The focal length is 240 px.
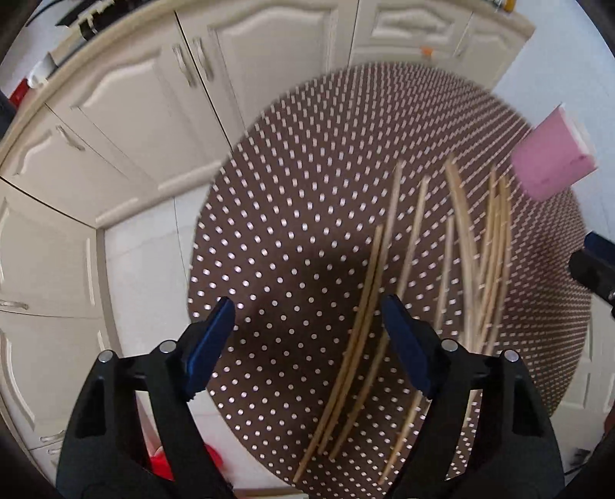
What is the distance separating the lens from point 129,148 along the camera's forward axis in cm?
53.9

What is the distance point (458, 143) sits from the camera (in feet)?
0.648

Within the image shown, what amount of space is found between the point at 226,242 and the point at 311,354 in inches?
3.98

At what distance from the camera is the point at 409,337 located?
0.085 m

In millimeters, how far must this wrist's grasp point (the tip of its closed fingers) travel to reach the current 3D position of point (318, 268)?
36

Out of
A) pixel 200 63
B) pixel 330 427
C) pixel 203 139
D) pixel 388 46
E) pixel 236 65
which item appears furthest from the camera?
pixel 203 139

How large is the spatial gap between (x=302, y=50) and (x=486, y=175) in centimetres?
53.4

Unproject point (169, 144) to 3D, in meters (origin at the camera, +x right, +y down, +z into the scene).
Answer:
(-0.439, -0.293, 0.613)

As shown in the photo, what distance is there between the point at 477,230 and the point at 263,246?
0.595 ft

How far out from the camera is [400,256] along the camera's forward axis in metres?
0.166

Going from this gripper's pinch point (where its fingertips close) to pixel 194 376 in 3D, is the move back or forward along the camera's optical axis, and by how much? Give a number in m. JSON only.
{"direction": "back", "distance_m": 0.064}

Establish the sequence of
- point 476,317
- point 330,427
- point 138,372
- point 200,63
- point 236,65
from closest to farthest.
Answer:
point 138,372
point 330,427
point 476,317
point 200,63
point 236,65

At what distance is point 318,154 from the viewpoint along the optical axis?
189 millimetres

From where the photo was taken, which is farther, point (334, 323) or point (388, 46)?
point (388, 46)

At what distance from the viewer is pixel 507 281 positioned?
15.9cm

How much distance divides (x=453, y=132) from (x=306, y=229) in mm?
191

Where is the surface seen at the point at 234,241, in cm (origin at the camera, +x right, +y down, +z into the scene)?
(-5.4, 0.3, 16.8)

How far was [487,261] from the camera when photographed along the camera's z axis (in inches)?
6.39

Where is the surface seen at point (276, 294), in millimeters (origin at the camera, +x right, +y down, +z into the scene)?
(-22, 40, 158)

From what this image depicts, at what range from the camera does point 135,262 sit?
33.22 inches

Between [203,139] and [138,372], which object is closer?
[138,372]

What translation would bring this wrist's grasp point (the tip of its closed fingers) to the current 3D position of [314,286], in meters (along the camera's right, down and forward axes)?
(0.004, -0.001, 0.030)

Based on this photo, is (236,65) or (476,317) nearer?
(476,317)

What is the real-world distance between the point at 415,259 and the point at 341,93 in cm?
17.8

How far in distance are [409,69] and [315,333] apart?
0.320m

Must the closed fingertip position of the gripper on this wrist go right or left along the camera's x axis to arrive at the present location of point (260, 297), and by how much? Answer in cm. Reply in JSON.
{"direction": "left", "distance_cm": 3.3}

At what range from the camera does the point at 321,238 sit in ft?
0.556
